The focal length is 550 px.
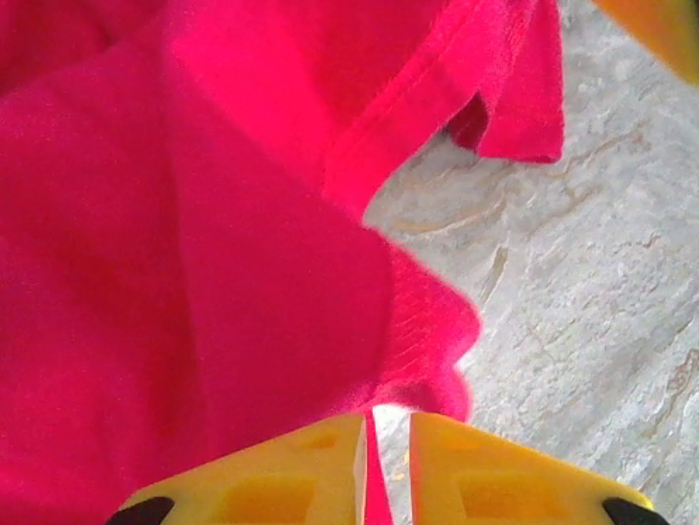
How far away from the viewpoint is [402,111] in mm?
135

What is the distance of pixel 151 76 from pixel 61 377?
0.283ft

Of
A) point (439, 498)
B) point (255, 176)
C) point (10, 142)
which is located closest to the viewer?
point (439, 498)

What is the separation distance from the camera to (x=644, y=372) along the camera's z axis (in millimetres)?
248

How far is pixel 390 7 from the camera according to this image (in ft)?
0.40

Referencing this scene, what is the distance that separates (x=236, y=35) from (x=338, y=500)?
0.10 m

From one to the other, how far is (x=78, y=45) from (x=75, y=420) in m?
0.10

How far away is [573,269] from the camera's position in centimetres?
23.3

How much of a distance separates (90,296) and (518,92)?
0.523 ft

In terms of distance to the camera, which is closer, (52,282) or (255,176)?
(255,176)

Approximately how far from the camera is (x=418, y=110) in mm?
135

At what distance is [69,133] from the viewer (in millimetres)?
147

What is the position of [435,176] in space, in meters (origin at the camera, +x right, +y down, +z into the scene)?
(0.033, -0.033, 0.208)

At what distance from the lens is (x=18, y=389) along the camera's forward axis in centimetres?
15.1

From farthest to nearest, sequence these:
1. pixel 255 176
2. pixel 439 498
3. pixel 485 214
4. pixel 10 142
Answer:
pixel 485 214
pixel 10 142
pixel 255 176
pixel 439 498

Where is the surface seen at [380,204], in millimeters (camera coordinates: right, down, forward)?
(11, -21, 200)

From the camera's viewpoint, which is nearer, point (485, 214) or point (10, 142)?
point (10, 142)

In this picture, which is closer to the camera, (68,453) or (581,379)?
(68,453)

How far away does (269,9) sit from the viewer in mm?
127

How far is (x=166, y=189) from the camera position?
6.18 inches

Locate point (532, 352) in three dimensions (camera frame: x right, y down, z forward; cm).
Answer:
(7.6, 3.7, 22.6)

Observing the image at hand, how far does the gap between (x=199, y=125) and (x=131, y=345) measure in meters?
0.07

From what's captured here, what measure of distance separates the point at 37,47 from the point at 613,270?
23.2cm
